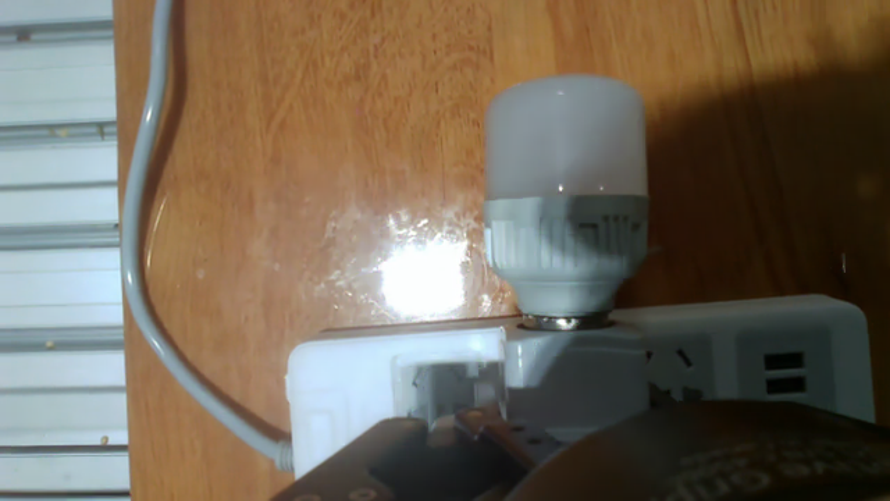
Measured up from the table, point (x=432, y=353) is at 0.029 m.
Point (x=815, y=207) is 0.000 m above the table.
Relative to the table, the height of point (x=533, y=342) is 0.092 m.
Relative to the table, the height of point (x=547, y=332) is 0.089 m.
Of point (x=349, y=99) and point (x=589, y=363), point (x=349, y=99) is lower.
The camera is 0.267 m above the table.
